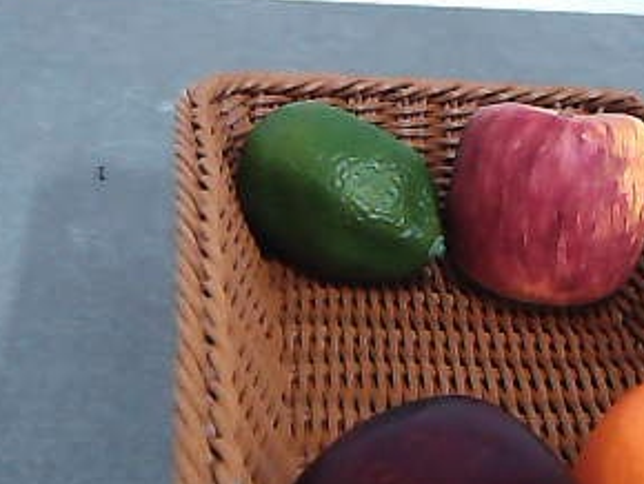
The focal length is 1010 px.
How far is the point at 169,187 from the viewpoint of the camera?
1.504 ft

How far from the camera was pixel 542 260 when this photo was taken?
34.5 cm

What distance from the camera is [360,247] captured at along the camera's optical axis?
13.92 inches

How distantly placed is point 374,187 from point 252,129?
58mm

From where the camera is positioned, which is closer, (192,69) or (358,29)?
(192,69)

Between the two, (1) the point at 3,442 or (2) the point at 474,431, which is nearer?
(2) the point at 474,431

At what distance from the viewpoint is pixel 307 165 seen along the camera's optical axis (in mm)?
355

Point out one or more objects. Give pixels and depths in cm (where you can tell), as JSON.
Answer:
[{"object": "basket", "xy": [258, 365]}, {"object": "apple", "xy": [554, 200], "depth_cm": 33.9}]

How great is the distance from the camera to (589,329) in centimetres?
37.1

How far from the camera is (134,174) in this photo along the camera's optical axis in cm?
46.7

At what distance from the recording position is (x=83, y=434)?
0.309m

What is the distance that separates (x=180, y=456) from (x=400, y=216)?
159mm

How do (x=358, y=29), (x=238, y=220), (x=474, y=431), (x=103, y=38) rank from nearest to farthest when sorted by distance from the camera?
(x=474, y=431) → (x=238, y=220) → (x=103, y=38) → (x=358, y=29)

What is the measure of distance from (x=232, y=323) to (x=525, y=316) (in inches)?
5.94

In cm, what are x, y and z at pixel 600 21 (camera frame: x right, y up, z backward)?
(20.0, 15.8, -75.3)

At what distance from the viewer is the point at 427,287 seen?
0.383 m

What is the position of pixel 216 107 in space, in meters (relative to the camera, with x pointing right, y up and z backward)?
(-0.040, 0.051, -0.388)

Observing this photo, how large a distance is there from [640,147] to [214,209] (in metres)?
0.149
